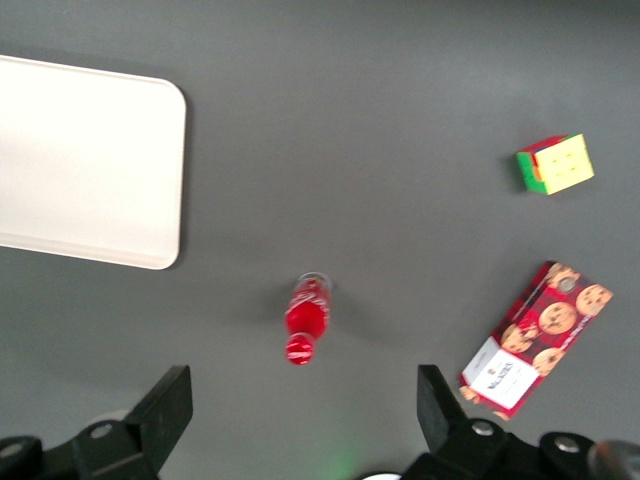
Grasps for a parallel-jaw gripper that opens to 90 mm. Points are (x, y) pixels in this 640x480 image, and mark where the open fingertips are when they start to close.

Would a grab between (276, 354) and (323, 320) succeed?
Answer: Yes

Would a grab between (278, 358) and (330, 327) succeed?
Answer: Yes

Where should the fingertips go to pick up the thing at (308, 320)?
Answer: [[277, 335], [327, 333]]

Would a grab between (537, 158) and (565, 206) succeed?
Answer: No

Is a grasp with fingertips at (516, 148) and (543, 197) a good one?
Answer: Yes

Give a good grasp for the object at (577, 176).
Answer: [[543, 131], [557, 194]]

